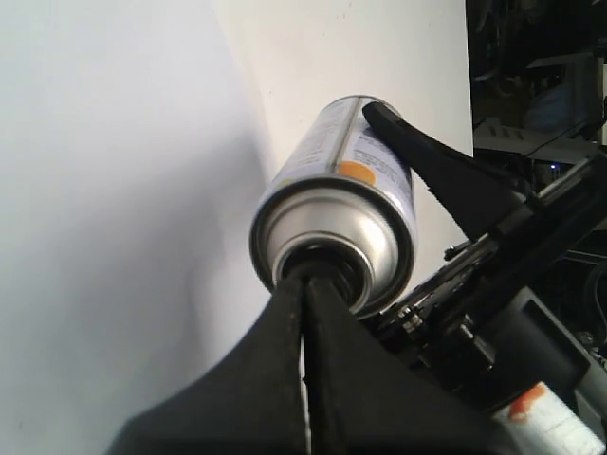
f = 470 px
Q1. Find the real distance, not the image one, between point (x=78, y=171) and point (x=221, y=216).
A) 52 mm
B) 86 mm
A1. B

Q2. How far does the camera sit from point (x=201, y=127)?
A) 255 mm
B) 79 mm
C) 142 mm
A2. A

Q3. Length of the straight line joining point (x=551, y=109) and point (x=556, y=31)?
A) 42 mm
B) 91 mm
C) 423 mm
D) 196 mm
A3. C

